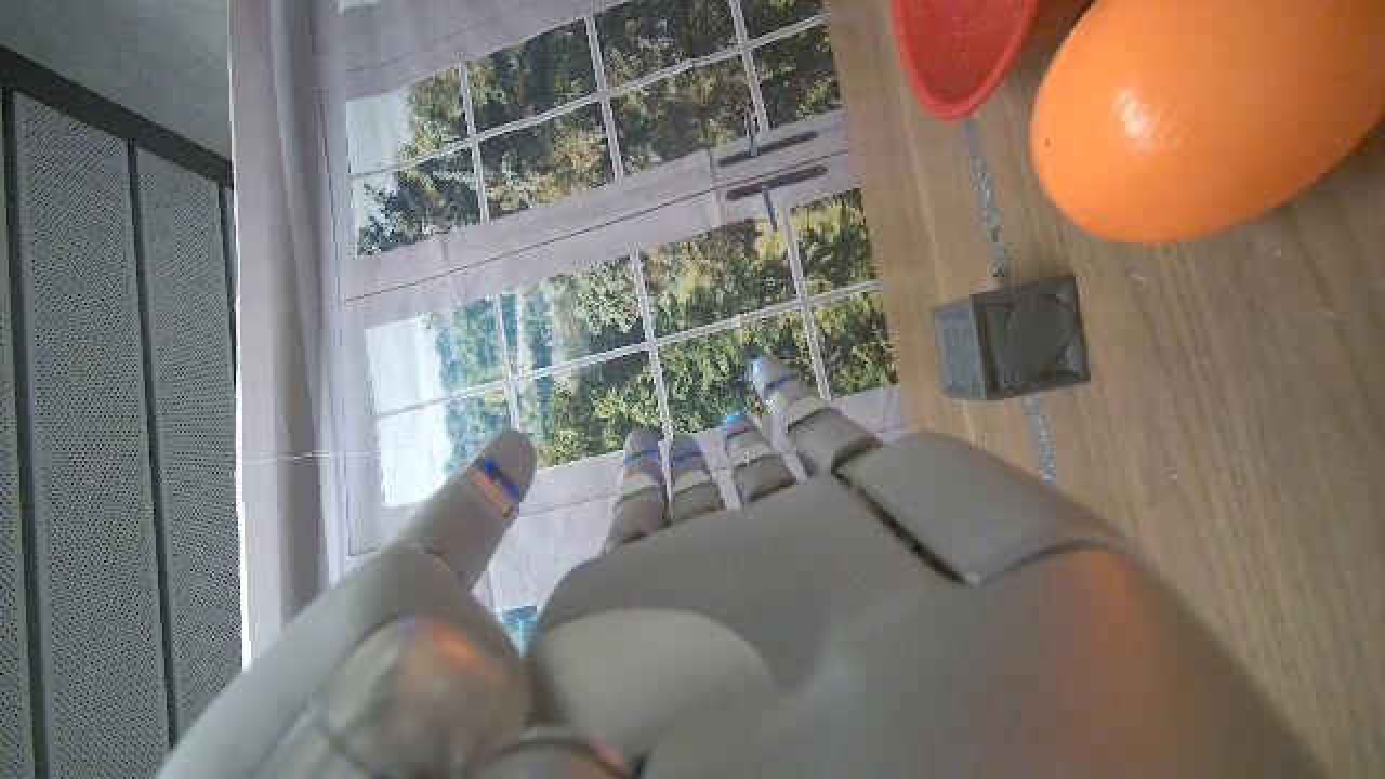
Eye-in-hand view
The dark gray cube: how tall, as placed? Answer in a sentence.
I'd say 0.054 m.
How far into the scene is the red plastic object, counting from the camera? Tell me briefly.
About 0.276 m.
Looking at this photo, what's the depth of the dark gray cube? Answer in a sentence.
I'd say 0.264 m.
